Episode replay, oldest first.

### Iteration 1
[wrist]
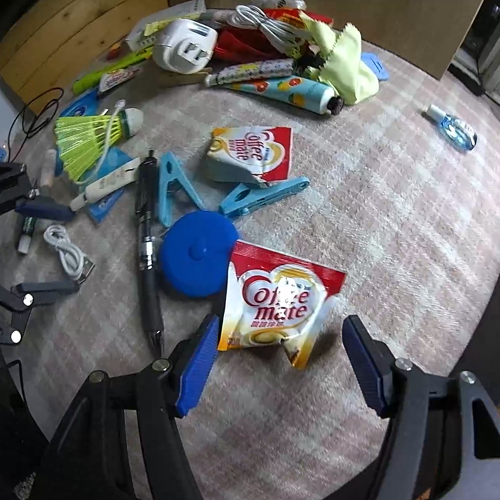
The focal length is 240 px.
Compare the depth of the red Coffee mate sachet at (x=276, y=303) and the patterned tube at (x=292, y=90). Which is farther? the patterned tube

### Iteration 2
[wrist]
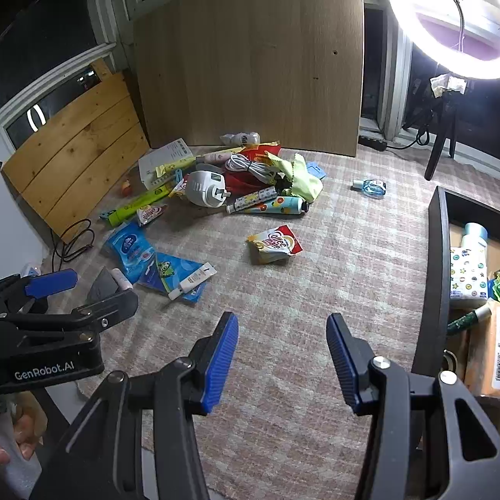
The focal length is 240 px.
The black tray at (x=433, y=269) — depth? approximately 24.8 cm
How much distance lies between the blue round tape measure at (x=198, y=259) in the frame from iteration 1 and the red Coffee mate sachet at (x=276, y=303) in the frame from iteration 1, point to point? approximately 4.8 cm
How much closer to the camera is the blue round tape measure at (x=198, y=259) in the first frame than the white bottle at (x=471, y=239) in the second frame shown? 13.1 cm
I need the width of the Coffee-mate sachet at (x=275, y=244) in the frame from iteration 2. approximately 5.3 cm
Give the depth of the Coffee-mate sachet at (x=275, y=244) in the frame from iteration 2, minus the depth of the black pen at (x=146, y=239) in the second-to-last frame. 17.0 cm
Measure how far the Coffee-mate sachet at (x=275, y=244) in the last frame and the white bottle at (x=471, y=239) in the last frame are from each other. approximately 27.8 cm
